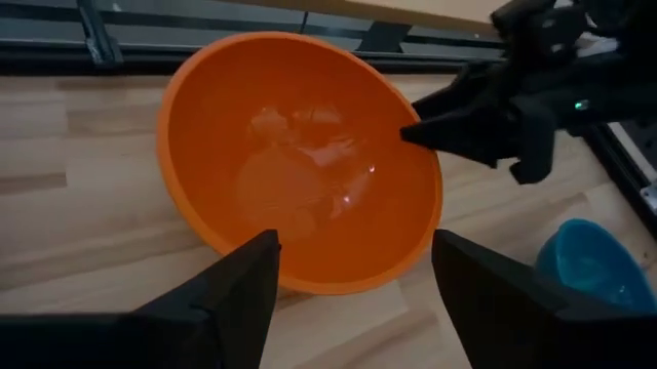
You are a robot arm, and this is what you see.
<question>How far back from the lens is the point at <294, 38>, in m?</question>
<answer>Estimated at 0.277 m.</answer>
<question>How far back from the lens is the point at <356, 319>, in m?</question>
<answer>Estimated at 0.303 m.</answer>
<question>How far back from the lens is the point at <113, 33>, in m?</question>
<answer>Estimated at 0.315 m.</answer>
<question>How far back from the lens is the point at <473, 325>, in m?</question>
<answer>Estimated at 0.082 m.</answer>
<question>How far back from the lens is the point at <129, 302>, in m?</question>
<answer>Estimated at 0.239 m.</answer>
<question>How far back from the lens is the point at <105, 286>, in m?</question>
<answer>Estimated at 0.237 m.</answer>
